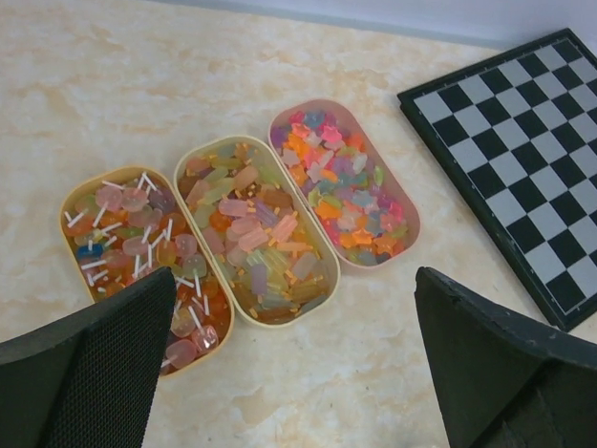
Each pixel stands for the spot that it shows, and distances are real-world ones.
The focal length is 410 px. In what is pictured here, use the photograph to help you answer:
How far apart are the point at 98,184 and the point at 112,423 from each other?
319 mm

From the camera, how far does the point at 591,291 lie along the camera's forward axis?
17.30 inches

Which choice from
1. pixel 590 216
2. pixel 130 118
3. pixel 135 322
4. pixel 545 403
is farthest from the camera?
pixel 590 216

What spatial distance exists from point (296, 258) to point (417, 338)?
0.147 metres

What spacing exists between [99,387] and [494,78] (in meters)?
0.572

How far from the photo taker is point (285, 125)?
44.0cm

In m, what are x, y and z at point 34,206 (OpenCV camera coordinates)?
(-0.255, -0.017, 0.393)

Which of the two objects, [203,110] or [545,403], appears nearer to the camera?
[545,403]

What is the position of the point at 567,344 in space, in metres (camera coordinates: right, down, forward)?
(0.053, 0.024, 0.081)

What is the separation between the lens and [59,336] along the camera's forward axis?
84 mm

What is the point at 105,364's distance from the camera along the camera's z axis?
93mm

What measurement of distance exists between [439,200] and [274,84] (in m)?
0.236

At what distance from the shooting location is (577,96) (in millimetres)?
541

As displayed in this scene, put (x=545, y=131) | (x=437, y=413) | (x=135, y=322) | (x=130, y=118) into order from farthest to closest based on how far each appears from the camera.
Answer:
(x=545, y=131)
(x=130, y=118)
(x=437, y=413)
(x=135, y=322)

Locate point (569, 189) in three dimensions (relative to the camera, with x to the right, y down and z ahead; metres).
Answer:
(0.318, -0.040, 0.482)

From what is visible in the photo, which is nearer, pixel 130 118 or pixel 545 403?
pixel 545 403

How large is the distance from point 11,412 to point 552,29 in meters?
0.733

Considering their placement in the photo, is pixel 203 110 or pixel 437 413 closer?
pixel 437 413

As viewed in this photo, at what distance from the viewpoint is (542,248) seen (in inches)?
17.63

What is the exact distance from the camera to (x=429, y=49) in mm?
555

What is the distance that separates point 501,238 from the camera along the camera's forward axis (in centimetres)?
44.5

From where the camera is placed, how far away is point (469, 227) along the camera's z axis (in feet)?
1.530

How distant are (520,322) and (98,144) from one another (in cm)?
43.5
